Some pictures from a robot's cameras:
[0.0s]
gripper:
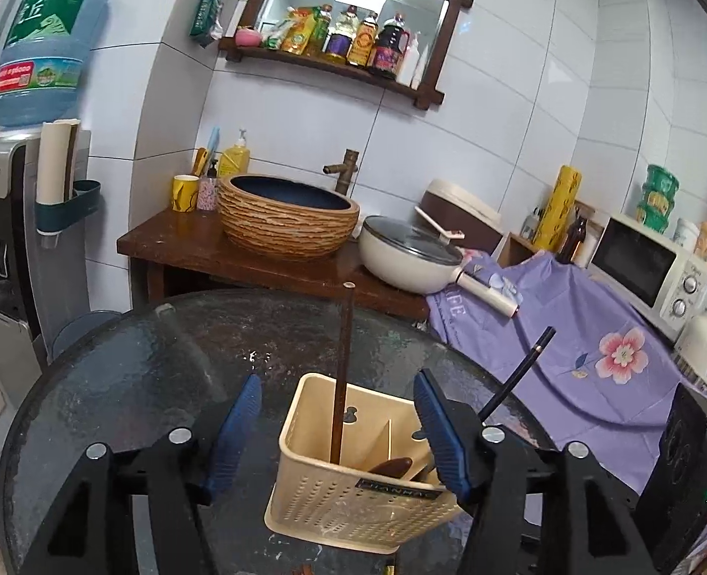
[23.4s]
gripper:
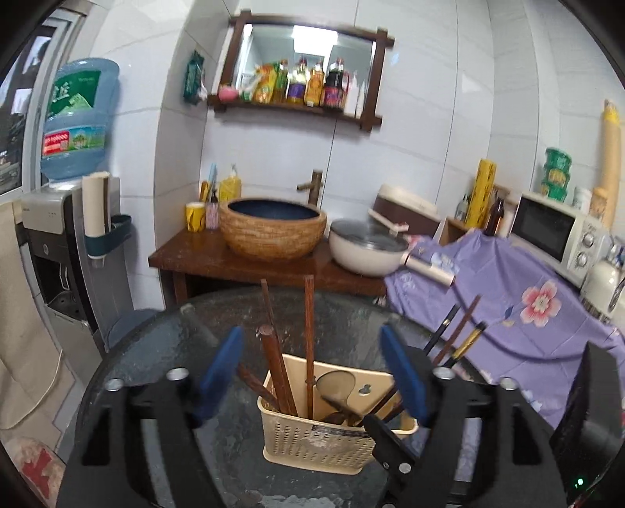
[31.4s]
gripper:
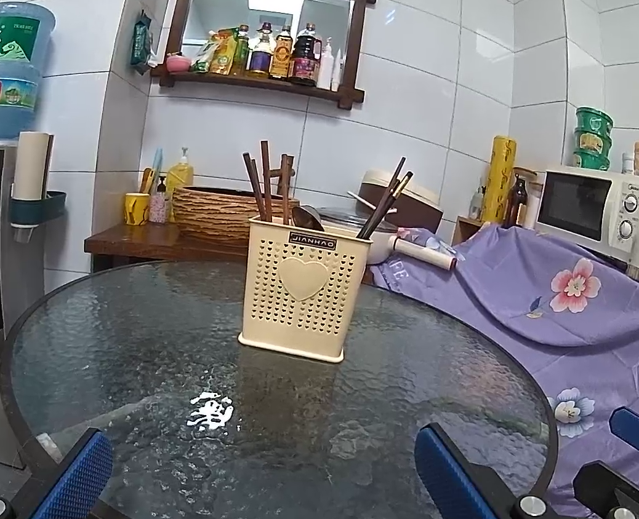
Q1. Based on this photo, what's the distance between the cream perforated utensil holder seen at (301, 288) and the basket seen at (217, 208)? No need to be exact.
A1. ~60 centimetres.

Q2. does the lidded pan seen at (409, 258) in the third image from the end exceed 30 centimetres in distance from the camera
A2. Yes.

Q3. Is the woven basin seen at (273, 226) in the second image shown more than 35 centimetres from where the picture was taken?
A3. Yes.

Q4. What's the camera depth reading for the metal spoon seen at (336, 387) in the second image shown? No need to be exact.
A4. ~20 centimetres.

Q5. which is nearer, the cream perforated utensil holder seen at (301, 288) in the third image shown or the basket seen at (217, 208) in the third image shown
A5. The cream perforated utensil holder.

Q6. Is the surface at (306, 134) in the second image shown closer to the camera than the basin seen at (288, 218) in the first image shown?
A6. No.

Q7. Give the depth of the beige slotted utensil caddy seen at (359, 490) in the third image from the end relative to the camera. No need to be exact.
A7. ~15 centimetres.

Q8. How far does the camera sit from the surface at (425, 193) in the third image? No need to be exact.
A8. ~131 centimetres.

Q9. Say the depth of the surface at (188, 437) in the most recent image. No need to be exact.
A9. ~27 centimetres.

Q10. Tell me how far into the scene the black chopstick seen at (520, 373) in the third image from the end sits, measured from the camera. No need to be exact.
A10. ~21 centimetres.

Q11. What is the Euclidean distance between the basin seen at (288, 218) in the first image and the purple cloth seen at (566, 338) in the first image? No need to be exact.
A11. ~82 centimetres.

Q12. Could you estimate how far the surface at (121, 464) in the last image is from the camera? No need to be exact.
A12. ~22 centimetres.

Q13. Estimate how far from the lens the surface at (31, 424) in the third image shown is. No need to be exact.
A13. ~22 centimetres.

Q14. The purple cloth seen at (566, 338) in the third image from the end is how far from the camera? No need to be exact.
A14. ~73 centimetres.

